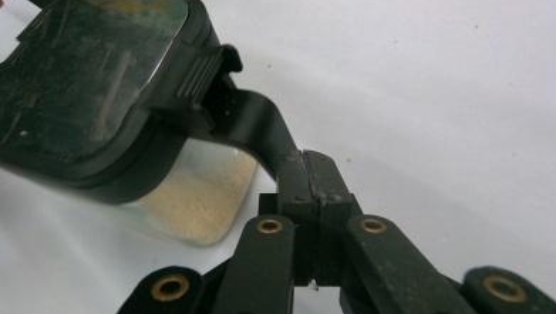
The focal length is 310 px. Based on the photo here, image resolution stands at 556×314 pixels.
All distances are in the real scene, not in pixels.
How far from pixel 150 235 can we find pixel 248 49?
0.454 ft

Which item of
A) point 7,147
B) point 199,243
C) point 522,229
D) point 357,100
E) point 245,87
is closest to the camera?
point 7,147

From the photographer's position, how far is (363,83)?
0.18 metres

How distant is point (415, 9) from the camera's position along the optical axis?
0.664ft

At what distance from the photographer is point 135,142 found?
0.09 meters

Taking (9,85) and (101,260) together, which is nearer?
(9,85)

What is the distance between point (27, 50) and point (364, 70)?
162mm

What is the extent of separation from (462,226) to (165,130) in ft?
0.41

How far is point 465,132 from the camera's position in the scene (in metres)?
0.15

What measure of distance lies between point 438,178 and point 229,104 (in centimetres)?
10.4

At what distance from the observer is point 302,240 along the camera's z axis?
7.7 cm

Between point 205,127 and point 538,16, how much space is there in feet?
0.67

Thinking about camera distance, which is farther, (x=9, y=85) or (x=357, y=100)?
(x=357, y=100)

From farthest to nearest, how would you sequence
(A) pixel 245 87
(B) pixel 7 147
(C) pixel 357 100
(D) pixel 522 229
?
(A) pixel 245 87
(C) pixel 357 100
(D) pixel 522 229
(B) pixel 7 147

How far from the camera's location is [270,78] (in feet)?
0.66

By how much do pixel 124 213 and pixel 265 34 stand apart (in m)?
0.15

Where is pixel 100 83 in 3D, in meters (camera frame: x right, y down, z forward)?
(-0.057, -0.024, 0.099)

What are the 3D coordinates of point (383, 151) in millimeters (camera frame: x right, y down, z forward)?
(54, -3, 158)

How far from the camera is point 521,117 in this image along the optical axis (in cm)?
15.0

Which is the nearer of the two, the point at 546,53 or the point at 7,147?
the point at 7,147

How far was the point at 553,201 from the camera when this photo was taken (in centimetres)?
12.9

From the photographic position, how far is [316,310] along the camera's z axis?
12.8 cm

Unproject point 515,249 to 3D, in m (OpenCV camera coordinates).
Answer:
(0.096, 0.038, 0.124)
